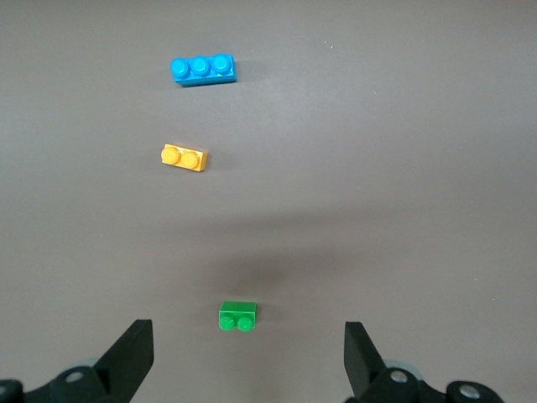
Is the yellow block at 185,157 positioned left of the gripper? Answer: Yes
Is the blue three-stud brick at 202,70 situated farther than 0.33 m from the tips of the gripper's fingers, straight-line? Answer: Yes
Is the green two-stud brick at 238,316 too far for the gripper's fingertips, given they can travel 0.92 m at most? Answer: No
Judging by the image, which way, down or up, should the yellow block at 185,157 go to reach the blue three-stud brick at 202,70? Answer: Up
